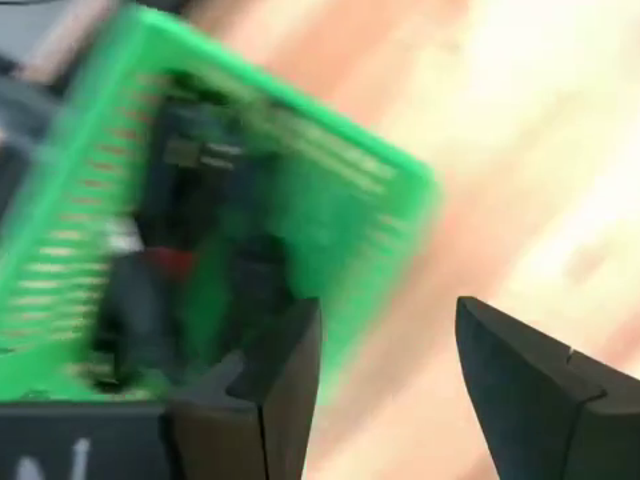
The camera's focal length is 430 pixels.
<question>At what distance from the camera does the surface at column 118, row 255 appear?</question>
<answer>16.4 cm</answer>
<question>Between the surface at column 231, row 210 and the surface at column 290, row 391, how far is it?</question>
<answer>11.7 cm</answer>
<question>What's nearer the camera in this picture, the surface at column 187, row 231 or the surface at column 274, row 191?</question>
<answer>the surface at column 187, row 231</answer>
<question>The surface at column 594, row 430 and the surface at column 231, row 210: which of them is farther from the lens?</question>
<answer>the surface at column 231, row 210</answer>
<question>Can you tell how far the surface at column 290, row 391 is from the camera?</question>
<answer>7.3 cm</answer>
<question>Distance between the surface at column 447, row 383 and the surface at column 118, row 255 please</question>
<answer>14.6 cm</answer>
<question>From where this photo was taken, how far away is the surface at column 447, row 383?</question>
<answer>19.0 cm</answer>
